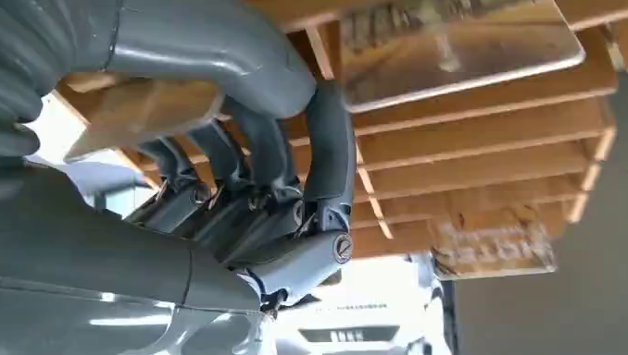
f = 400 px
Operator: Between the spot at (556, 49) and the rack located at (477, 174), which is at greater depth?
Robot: The rack located at (477, 174)
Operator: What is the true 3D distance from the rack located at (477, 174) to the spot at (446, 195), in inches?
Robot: Approx. 1.1 in
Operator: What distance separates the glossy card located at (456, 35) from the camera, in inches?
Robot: Approx. 3.9 in
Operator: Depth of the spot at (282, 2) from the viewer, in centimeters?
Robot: Approx. 12.7 cm
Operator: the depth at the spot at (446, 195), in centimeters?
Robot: Approx. 21.5 cm
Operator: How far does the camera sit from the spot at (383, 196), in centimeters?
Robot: Approx. 20.1 cm
